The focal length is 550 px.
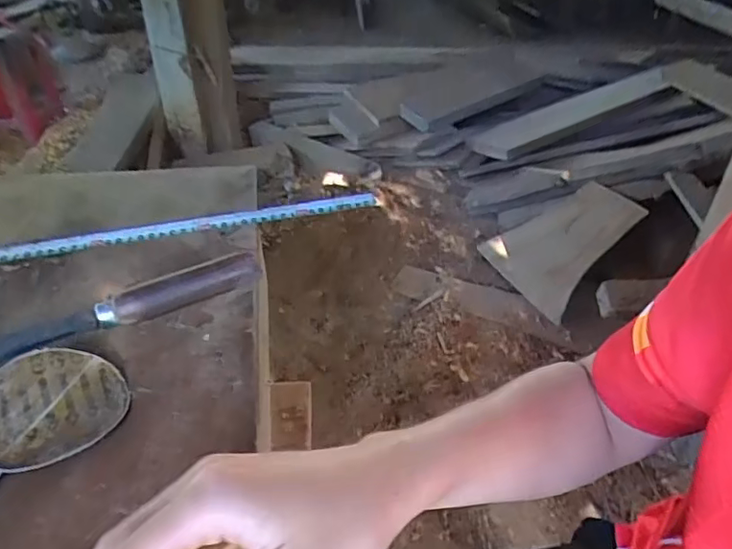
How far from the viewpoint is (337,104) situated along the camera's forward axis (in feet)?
7.66

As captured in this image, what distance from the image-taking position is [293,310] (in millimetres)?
1512

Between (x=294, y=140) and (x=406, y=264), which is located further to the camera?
(x=294, y=140)

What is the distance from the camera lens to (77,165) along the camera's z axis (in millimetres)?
2045

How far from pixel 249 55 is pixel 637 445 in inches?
99.12

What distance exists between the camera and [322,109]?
7.539 feet

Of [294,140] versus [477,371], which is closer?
[477,371]

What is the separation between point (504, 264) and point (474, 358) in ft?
1.13

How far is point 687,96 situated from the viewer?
1921 mm

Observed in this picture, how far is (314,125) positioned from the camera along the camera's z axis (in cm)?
224.3

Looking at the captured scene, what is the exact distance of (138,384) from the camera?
15.61 inches

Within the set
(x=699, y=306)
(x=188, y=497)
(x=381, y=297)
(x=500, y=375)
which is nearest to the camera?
(x=188, y=497)

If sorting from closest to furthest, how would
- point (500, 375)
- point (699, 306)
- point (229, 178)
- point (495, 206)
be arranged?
1. point (699, 306)
2. point (229, 178)
3. point (500, 375)
4. point (495, 206)

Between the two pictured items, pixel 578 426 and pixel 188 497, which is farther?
pixel 578 426

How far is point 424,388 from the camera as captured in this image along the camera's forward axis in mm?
1273

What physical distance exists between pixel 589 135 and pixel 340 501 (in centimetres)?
180.2

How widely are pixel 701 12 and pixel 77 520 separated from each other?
1547 millimetres

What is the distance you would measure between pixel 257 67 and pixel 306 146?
0.76 m

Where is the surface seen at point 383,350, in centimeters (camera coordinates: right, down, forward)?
(4.7, 20.6, 148.0)

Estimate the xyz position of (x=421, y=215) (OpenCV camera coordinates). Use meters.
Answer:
(0.191, -0.202, 1.880)

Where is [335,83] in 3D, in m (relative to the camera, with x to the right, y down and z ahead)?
(-0.140, -0.873, 2.502)

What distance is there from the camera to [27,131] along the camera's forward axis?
7.855ft

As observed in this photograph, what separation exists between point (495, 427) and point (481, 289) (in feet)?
4.14
